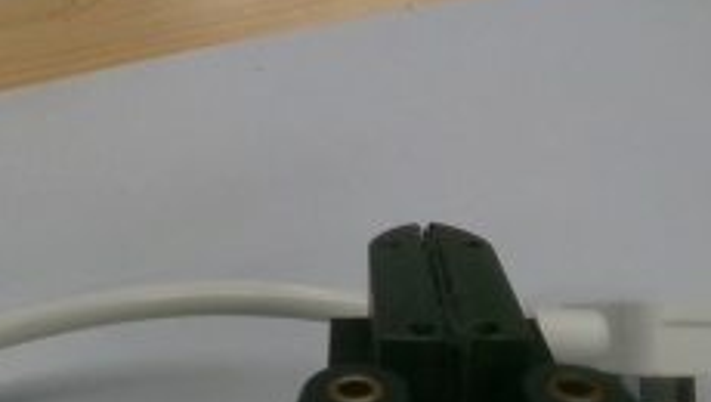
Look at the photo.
In the real scene, the surface at (656, 88) and the surface at (236, 91) are separated by 16 cm, point to point.
The depth of the surface at (663, 162) is 24 cm.
The camera sees the surface at (650, 125) at a depth of 25 cm.
The estimated distance from the surface at (230, 26) to the surface at (344, 211) is 13 cm.
